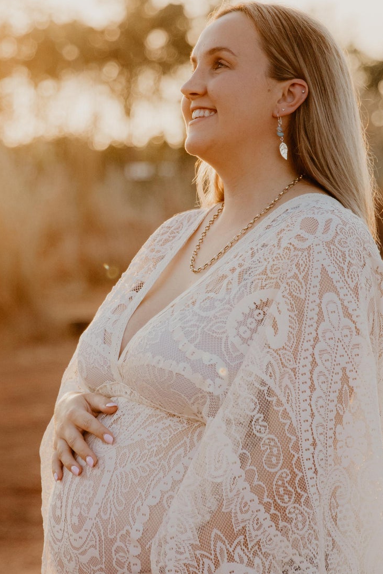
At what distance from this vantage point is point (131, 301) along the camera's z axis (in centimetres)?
236

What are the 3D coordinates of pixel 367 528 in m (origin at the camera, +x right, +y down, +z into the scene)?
(0.33, 0.46, 1.88)

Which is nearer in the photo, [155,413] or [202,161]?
[155,413]

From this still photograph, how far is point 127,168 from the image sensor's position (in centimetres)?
1669

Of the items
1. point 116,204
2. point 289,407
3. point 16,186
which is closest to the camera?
point 289,407

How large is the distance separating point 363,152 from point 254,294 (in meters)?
0.55

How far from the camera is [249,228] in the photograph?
2.21m

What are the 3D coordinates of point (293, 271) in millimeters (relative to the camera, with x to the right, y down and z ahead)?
(199, -30, 1972)

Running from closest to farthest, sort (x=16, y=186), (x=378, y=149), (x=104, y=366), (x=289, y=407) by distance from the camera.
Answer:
(x=289, y=407), (x=104, y=366), (x=16, y=186), (x=378, y=149)

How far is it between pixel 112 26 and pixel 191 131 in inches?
1232

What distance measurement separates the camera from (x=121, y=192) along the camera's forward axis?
1299 cm

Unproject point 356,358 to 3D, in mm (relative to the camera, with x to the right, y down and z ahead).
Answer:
(317, 137, 1921)

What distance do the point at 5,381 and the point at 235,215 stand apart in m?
6.62

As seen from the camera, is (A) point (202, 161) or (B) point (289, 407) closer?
(B) point (289, 407)

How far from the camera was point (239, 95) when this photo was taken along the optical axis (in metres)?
2.26

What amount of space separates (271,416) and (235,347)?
0.16 m

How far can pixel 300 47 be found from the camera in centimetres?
230

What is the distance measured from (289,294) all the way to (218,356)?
18cm

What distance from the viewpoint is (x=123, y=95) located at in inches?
1242

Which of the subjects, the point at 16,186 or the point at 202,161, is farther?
the point at 16,186

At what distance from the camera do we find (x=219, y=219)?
242cm

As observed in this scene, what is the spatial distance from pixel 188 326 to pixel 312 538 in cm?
49

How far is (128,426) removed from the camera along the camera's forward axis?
7.06ft
